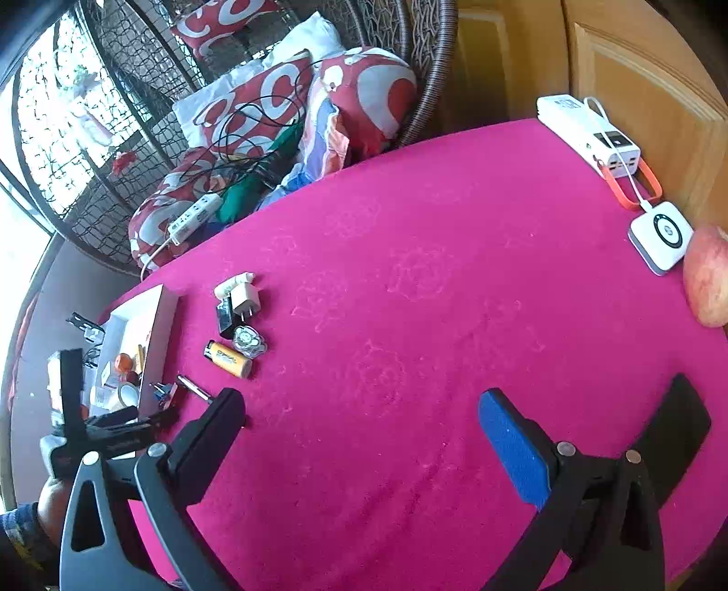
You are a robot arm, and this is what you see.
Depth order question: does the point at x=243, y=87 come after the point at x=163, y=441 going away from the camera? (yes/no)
Yes.
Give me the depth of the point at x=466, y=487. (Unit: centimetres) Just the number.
15.4
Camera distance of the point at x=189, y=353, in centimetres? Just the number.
32.2
